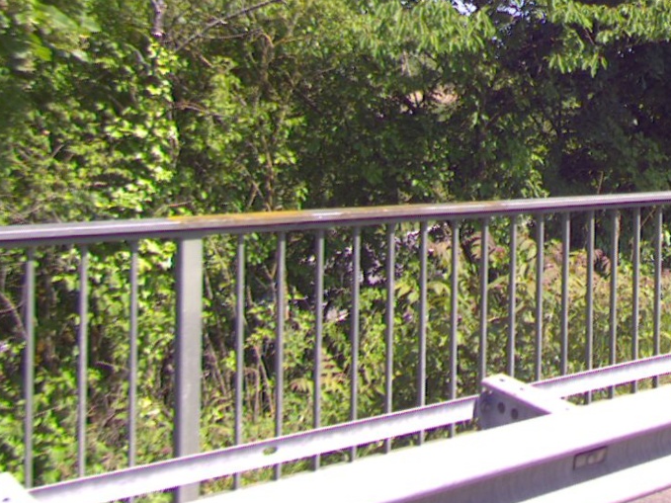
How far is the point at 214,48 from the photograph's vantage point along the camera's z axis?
27.8 feet

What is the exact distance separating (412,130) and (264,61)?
1.47 m

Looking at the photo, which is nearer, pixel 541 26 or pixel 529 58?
pixel 541 26

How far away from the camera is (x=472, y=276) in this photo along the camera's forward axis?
8.65 m

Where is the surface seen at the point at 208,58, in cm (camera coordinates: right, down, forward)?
(-95, -143, 776)

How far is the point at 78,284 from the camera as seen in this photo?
20.5ft

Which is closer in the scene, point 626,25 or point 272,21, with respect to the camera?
point 626,25

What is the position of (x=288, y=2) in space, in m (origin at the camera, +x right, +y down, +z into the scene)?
(-0.34, -1.74, 7.22)

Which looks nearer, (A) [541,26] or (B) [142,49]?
(B) [142,49]

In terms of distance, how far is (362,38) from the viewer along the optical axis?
755cm

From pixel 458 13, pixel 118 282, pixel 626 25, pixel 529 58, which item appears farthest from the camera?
pixel 529 58

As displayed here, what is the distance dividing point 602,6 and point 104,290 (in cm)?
401

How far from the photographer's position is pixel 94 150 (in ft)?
20.3

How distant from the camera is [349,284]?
11009 mm

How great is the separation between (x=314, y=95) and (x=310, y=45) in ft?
2.90

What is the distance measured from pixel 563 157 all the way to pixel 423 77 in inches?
108

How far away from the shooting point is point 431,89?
385 inches

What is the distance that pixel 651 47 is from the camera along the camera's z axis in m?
9.00

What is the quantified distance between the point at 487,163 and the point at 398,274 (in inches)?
58.3

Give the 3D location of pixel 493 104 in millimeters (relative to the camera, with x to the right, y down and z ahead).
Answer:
(1503, -1342, 9275)

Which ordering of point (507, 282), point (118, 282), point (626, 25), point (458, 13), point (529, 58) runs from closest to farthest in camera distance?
point (118, 282) → point (626, 25) → point (458, 13) → point (507, 282) → point (529, 58)

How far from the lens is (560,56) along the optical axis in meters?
7.87

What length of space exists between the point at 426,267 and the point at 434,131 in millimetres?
1198
